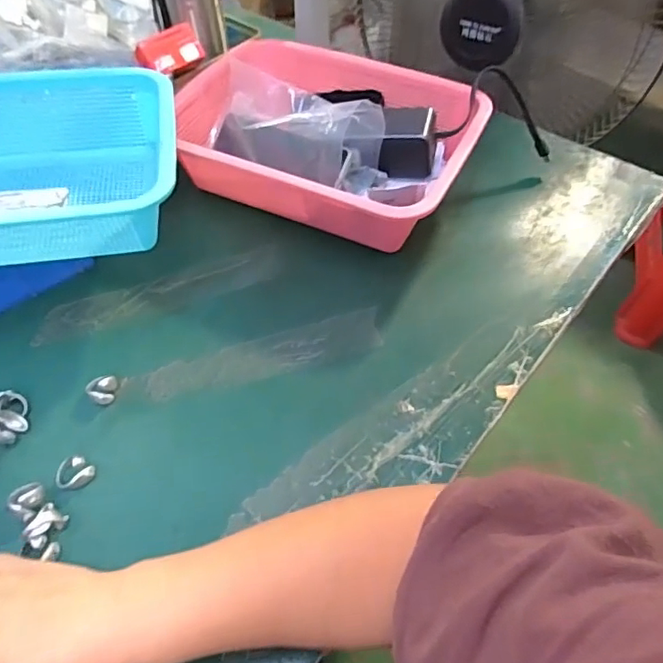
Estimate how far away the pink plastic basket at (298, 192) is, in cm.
58.4
